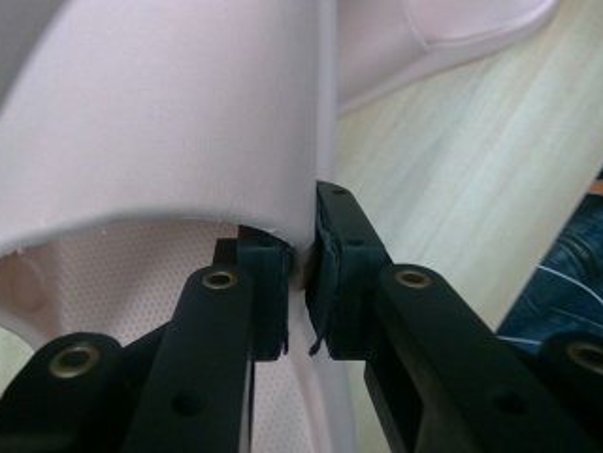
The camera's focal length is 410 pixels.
(1) quick q: the spot at pixel 217,136 farther from cam than the spot at pixel 176,329? Reply YES or NO.
Solution: YES
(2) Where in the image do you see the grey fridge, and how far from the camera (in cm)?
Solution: can't see any grey fridge
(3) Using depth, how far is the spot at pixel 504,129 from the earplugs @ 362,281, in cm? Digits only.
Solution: not found
